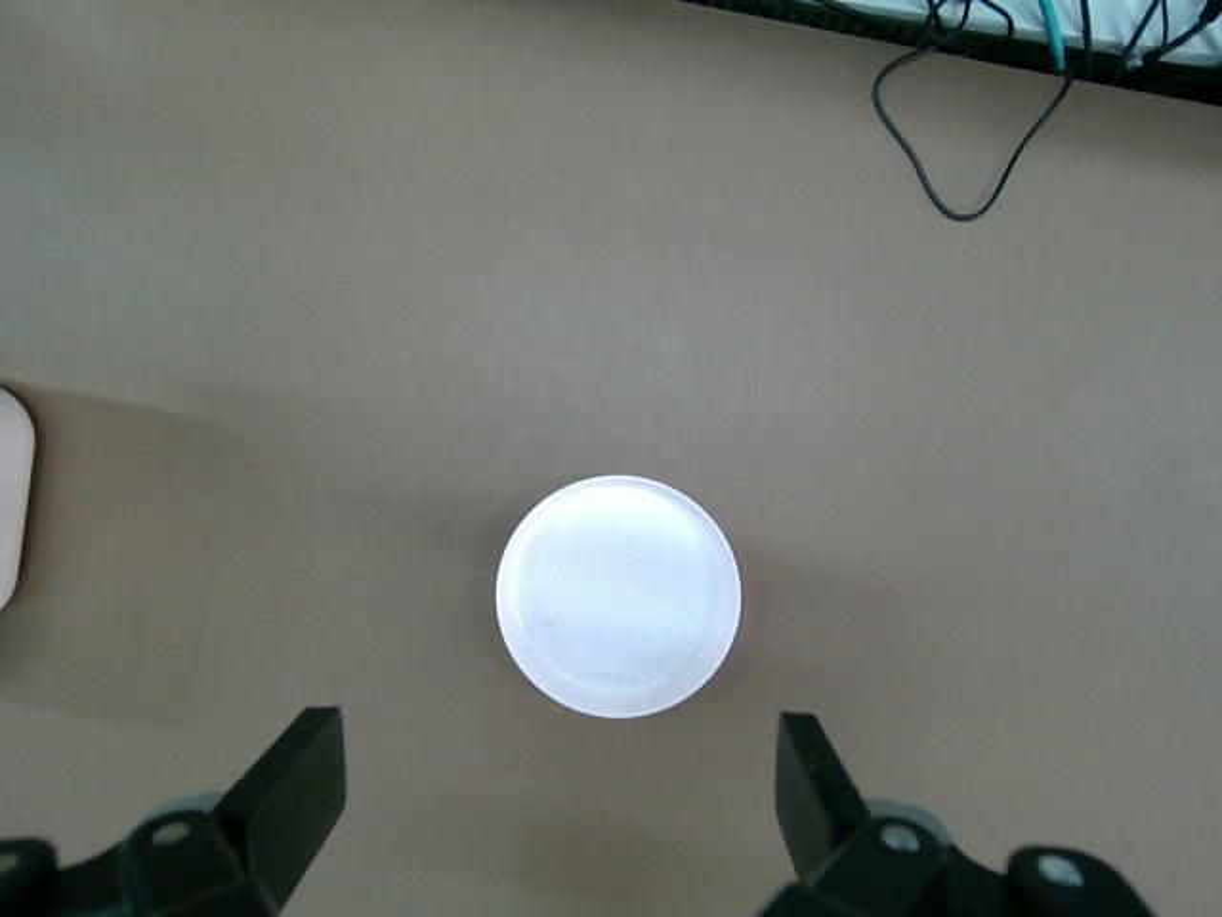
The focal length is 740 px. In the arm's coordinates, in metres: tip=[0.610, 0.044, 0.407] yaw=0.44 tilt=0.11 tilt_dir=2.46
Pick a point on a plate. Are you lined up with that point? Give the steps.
Plate: at (617, 577)
Going straight down, the gripper lands at: (621, 531)
Offset right in the image ≈ -0.004 m
Offset up in the image ≈ -0.036 m
Image right, in the arm's axes = (cos(yaw), sin(yaw)) = (cos(0.44), sin(0.44)) = (0.905, 0.426)
Image up, in the arm's axes = (-sin(yaw), cos(yaw)) = (-0.426, 0.905)
Move = offset right × image right + offset up × image up = -0.004 × (0.905, 0.426) + (-0.036) × (-0.426, 0.905) = (0.012, -0.034) m
Target = tip + move = (0.610, 0.044) + (0.012, -0.034) = (0.622, 0.010) m
Length of the move = √(0.012² + (-0.034)²) = 0.036 m
Lined up (within 0.02 m)? 0.036 ≥ 0.02, so no
